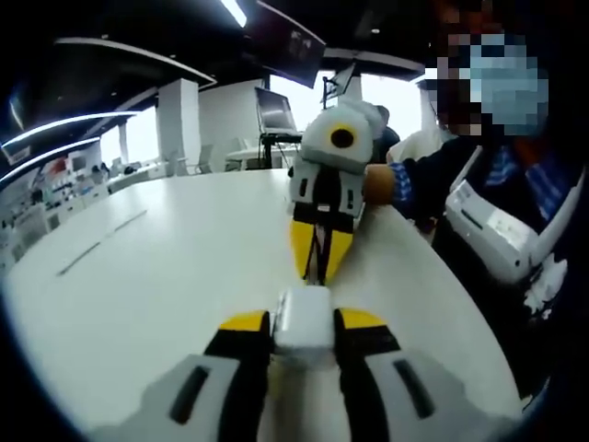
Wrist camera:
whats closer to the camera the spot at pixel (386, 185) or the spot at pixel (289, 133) the spot at pixel (386, 185)
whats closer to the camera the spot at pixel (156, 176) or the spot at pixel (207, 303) the spot at pixel (207, 303)
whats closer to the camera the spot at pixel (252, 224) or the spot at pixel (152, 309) the spot at pixel (152, 309)
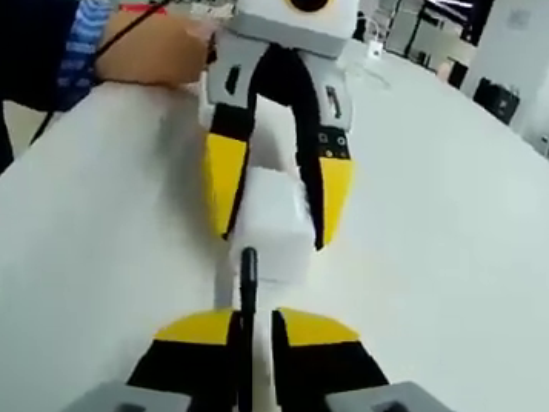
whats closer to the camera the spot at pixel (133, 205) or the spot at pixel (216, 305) the spot at pixel (216, 305)
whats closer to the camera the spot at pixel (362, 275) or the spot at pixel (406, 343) the spot at pixel (406, 343)
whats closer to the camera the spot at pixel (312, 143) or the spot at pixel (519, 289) the spot at pixel (312, 143)
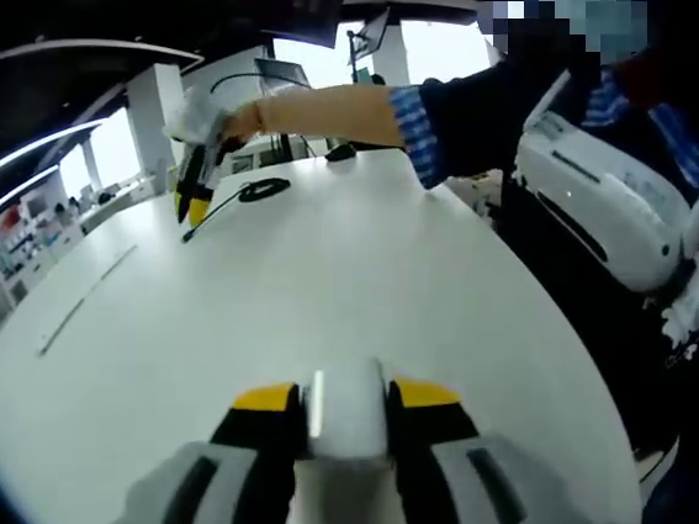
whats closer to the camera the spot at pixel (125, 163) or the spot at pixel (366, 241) the spot at pixel (366, 241)
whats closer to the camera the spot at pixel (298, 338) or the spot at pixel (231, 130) the spot at pixel (298, 338)
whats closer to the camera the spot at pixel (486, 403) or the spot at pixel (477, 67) the spot at pixel (486, 403)
